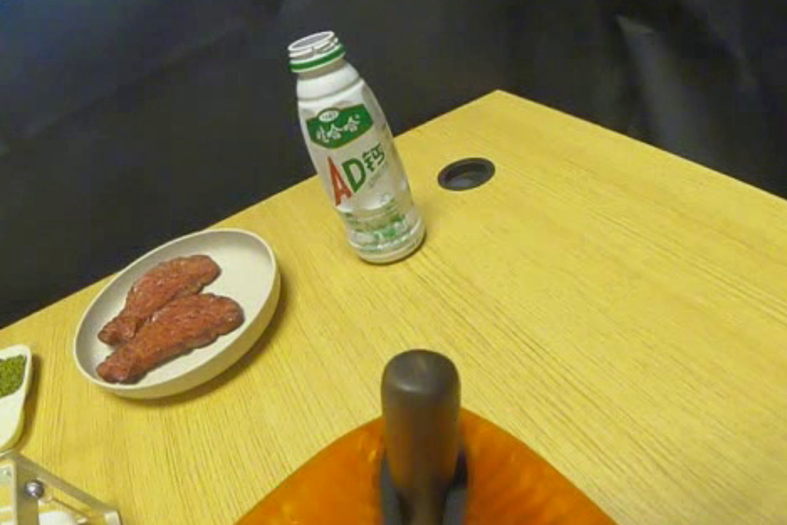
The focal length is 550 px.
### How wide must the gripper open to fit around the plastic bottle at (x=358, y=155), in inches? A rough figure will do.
I'd put it at 2 in.

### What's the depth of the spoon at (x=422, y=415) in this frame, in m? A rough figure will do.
Maybe 0.09 m.

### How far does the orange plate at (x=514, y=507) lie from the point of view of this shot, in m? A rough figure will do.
Approximately 0.09 m.

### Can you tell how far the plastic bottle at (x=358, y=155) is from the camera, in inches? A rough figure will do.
Depth: 14 in.

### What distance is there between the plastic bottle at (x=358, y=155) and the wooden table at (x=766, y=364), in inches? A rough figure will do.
Looks like 11 in.

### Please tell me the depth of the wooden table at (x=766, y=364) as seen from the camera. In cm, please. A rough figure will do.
That's 23 cm.

